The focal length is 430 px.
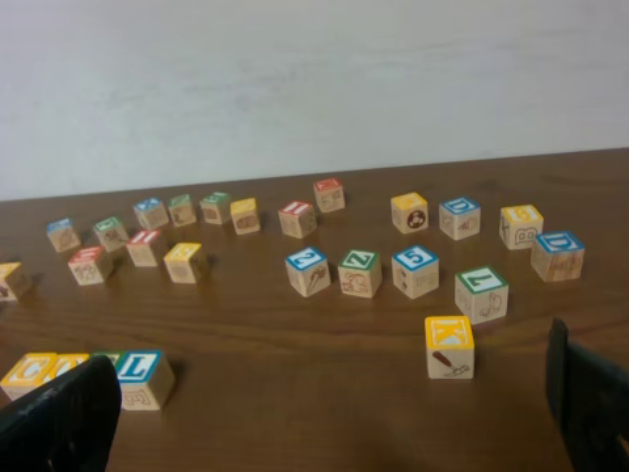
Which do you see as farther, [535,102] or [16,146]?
[16,146]

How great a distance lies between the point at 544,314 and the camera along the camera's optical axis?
328mm

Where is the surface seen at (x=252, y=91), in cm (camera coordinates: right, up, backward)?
(-8.6, 20.1, -58.9)

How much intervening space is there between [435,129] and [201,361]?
0.425m

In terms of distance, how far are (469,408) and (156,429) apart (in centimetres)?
21.3

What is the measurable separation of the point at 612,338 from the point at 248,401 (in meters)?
0.264

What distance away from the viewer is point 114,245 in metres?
0.528

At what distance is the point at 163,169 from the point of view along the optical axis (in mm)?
677

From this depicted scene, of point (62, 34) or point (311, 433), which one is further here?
point (62, 34)

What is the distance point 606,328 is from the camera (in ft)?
1.003

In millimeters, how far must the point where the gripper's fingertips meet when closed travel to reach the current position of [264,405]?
224

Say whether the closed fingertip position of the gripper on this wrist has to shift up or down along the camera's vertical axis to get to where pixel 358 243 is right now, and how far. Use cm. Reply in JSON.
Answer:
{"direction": "up", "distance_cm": 2.7}

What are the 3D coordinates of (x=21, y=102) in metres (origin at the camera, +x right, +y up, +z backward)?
(-0.450, 0.205, -0.656)

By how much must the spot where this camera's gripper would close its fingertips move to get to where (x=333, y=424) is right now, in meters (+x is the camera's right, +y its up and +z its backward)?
(0.011, -0.088, -0.183)

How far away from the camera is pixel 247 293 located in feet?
1.358

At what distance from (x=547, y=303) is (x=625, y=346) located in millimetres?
61

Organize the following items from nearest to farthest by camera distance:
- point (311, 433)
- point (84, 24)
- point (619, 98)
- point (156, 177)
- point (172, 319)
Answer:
point (311, 433) < point (172, 319) < point (619, 98) < point (84, 24) < point (156, 177)

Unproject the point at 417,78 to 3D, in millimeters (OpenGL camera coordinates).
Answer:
(134, 205, -547)

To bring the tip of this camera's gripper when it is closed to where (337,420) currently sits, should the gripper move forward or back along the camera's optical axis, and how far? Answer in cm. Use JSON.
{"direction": "forward", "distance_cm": 18.5}

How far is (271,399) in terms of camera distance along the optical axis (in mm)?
303

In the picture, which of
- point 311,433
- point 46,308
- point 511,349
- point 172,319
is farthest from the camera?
point 46,308

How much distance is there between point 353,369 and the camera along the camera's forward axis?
314 millimetres

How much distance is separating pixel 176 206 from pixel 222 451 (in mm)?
344

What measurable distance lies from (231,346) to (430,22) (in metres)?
0.439

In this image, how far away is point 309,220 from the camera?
484 millimetres

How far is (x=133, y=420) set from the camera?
307 mm

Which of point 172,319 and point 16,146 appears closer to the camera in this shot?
point 172,319
